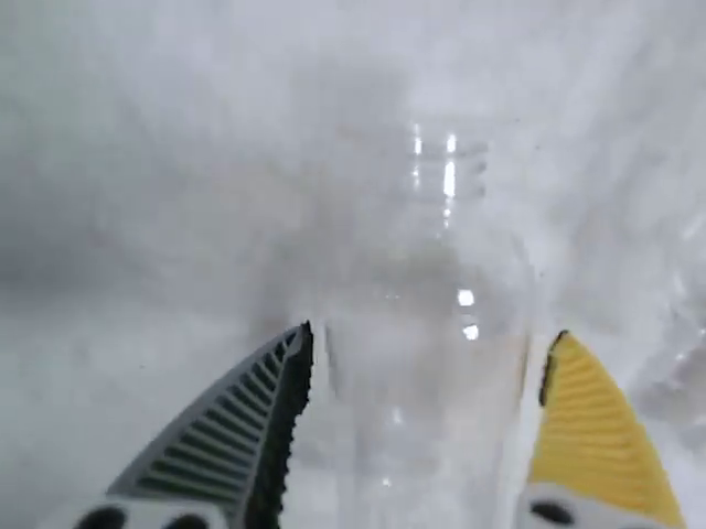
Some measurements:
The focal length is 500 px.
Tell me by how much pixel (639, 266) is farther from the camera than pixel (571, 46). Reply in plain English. It's 2.0 centimetres farther away.
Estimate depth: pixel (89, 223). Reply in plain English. Roughly 11.6 centimetres from the viewpoint.
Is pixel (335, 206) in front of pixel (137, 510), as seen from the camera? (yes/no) No.
